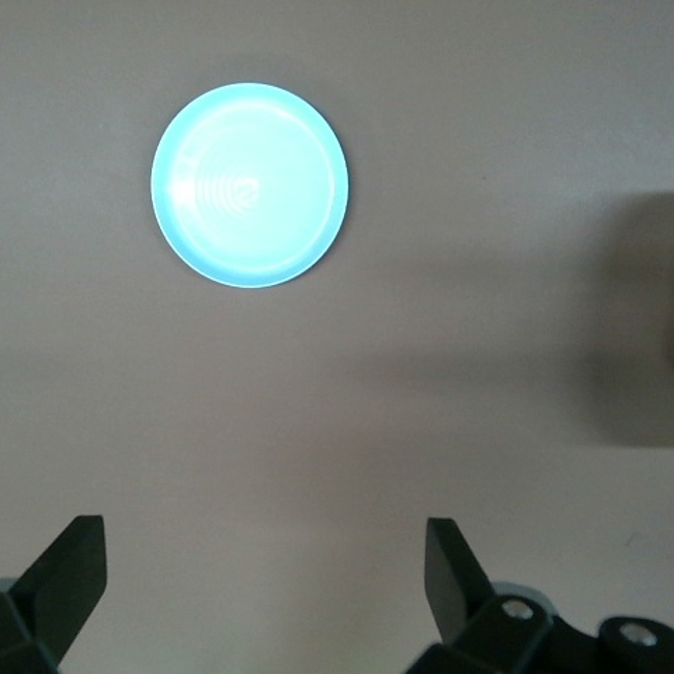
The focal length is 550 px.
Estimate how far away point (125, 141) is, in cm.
52.0
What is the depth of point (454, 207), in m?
0.522
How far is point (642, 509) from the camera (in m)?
0.583
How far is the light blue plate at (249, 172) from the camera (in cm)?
50.1
